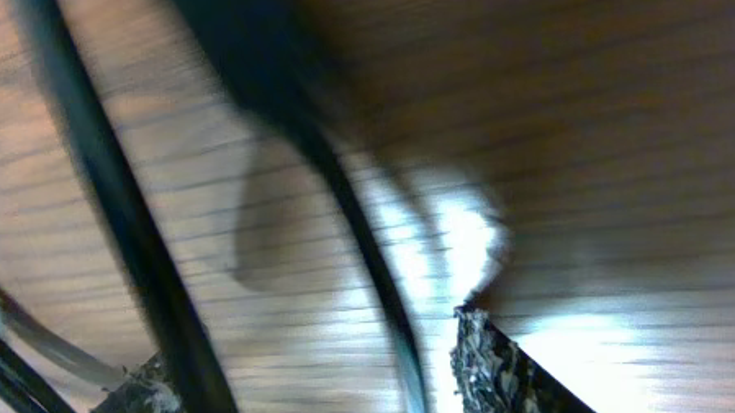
lens-to-surface at (432,313) distance: 10 cm
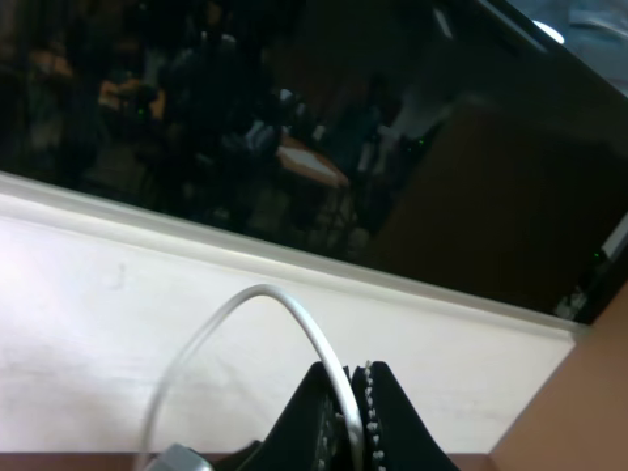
lens-to-surface at (322,110) distance: 58 cm
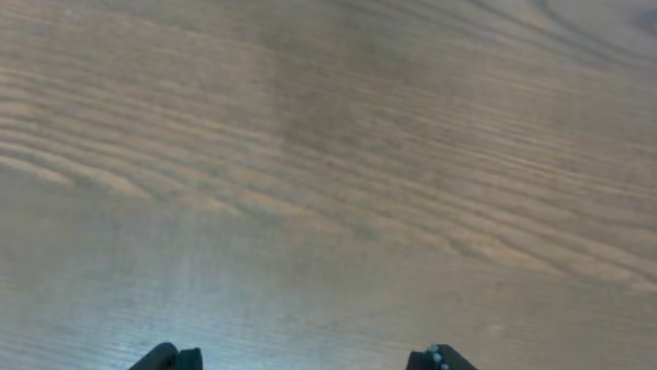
lens-to-surface at (107,326) distance: 35 cm
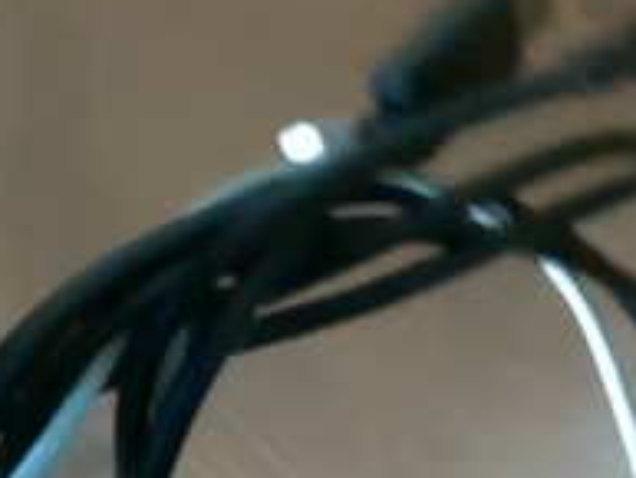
lens-to-surface at (278,400) distance: 33 cm
